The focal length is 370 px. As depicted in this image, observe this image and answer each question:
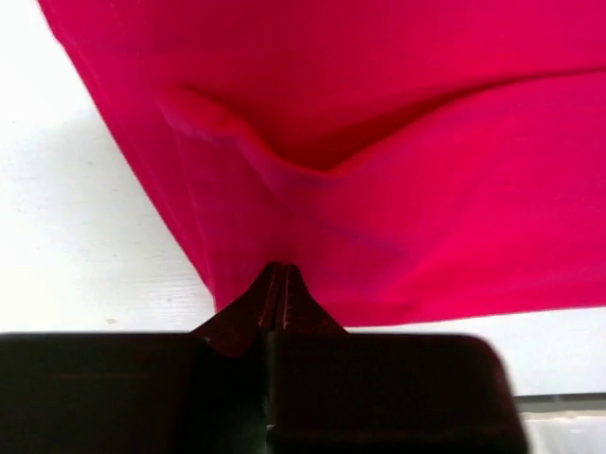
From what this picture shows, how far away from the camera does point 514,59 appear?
4.01 inches

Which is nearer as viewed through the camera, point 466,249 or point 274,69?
point 274,69

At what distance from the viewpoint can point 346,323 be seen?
181mm

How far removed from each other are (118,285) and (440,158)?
0.149 metres

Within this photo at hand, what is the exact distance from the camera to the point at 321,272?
160mm

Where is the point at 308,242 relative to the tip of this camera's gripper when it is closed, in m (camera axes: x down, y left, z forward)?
(-0.012, -0.010, -0.003)

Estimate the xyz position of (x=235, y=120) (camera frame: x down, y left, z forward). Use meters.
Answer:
(-0.033, 0.018, 0.111)

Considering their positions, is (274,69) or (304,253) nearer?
(274,69)

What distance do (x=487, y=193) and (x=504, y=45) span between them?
0.051m

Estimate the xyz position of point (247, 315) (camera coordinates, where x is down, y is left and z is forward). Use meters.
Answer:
(0.021, 0.012, 0.091)

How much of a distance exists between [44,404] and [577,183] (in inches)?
6.32

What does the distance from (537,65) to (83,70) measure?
0.127 meters

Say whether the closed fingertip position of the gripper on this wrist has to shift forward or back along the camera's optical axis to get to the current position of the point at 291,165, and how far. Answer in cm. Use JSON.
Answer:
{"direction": "back", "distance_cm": 2.9}

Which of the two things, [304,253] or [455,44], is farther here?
[304,253]

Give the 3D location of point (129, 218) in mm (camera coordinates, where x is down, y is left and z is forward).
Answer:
(-5, 65, 144)

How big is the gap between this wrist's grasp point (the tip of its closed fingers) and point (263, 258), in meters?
0.010

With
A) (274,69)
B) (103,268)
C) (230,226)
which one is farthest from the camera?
(103,268)

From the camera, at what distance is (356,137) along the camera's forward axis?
117mm

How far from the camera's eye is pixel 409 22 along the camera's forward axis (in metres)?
0.094

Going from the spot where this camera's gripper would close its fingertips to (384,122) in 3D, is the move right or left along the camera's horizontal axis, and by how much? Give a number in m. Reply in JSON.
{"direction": "right", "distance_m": 0.033}

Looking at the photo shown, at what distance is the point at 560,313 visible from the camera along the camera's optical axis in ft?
0.625

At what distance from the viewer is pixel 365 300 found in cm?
17.2

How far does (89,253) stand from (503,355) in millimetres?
233

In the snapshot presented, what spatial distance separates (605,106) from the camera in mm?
112

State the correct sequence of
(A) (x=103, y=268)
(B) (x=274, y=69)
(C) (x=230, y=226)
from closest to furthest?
(B) (x=274, y=69), (C) (x=230, y=226), (A) (x=103, y=268)

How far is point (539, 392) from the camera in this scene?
26.4cm

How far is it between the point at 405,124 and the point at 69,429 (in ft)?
0.363
